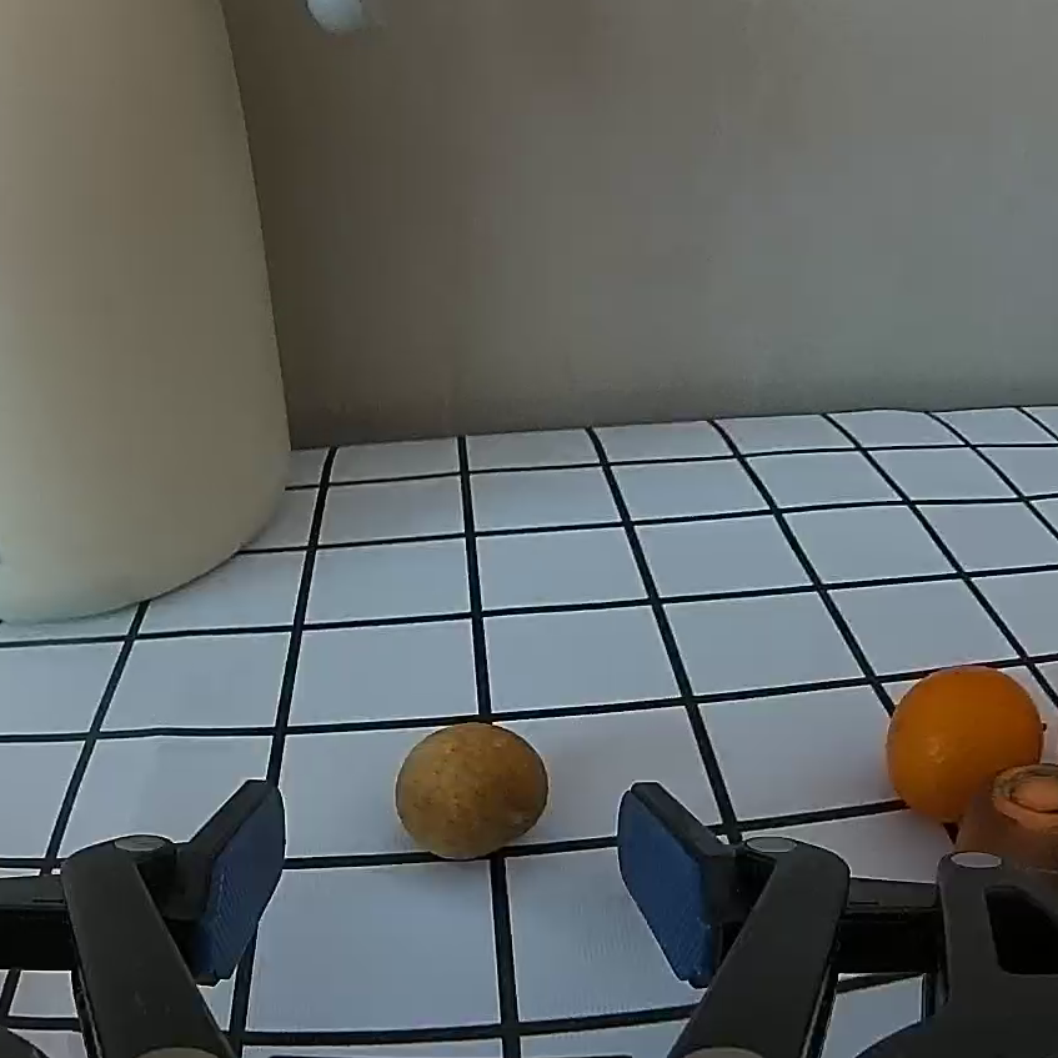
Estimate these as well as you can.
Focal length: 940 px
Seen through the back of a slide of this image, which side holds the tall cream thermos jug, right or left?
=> Right
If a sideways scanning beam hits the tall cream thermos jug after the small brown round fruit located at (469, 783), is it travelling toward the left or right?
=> Left
